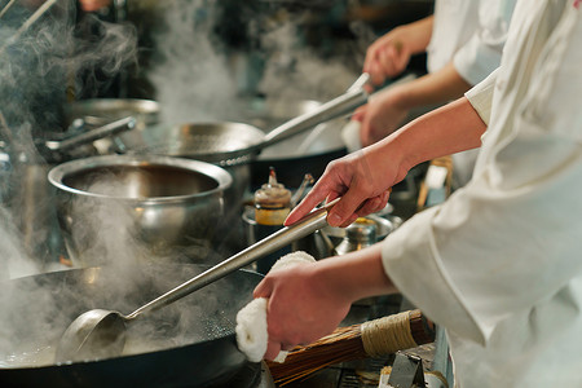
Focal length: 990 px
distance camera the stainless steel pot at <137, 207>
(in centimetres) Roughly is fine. Approx. 141 cm.
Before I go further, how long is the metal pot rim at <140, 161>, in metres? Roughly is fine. Approx. 0.29 m.
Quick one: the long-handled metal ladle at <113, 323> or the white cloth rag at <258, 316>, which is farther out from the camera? The long-handled metal ladle.
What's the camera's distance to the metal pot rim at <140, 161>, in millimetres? Approx. 1622 mm.
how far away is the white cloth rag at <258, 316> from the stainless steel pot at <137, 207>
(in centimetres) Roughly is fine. Approx. 39 cm.
